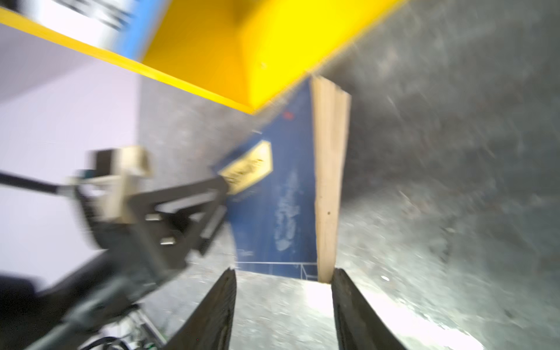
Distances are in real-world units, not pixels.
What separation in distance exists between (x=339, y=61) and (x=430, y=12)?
7.0 cm

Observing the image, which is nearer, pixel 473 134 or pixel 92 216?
pixel 473 134

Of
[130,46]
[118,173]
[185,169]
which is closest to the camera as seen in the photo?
[130,46]

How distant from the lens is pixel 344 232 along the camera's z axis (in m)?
0.172

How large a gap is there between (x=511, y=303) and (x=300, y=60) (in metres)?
0.223

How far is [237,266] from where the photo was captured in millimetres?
260

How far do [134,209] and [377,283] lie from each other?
0.196m

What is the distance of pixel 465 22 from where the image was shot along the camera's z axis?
129mm

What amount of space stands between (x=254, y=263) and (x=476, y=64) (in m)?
0.250

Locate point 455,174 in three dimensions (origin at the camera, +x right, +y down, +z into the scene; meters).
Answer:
(0.112, 0.004, 0.128)

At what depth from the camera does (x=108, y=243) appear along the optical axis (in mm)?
154

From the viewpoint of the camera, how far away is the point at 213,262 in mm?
299

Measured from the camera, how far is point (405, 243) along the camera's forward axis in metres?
0.143

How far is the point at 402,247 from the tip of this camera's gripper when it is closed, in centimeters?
10.2

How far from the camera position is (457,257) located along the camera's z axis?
0.125 meters

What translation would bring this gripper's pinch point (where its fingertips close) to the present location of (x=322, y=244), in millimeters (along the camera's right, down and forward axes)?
(20, -16, 2)

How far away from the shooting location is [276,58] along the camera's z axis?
0.722 ft

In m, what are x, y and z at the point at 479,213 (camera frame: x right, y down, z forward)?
(0.120, 0.026, 0.120)

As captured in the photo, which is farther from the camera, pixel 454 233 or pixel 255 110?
pixel 255 110

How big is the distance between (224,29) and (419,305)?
0.325 m

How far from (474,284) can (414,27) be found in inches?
6.65

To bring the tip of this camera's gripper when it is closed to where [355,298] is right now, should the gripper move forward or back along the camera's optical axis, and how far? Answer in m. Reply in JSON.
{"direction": "back", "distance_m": 0.024}

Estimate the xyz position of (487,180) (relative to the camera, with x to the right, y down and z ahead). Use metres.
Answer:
(0.123, 0.007, 0.118)

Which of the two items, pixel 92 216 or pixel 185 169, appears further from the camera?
pixel 185 169

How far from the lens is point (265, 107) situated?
0.804ft

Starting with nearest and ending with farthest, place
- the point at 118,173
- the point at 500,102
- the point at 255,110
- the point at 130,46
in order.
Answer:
the point at 500,102
the point at 130,46
the point at 118,173
the point at 255,110

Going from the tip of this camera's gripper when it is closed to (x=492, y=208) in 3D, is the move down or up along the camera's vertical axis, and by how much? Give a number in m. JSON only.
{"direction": "up", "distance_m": 0.028}
